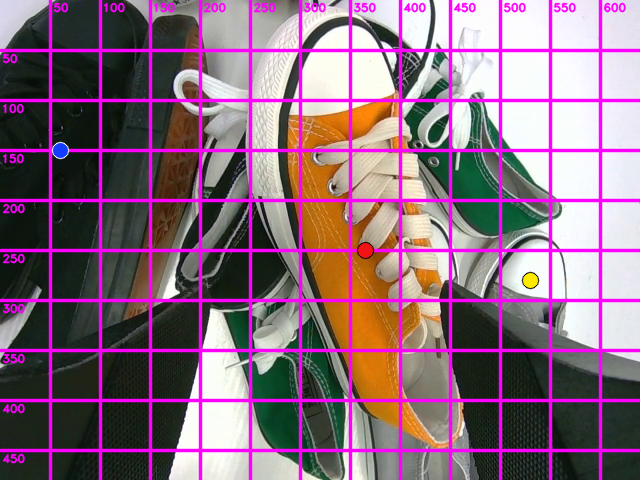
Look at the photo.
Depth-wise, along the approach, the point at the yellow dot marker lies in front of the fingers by 95 millimetres.
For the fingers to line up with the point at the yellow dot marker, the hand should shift 167 millimetres right.
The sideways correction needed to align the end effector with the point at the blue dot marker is 160 millimetres left.
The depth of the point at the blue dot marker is 238 millimetres.
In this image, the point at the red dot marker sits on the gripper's right.
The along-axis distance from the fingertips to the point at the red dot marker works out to 44 millimetres.
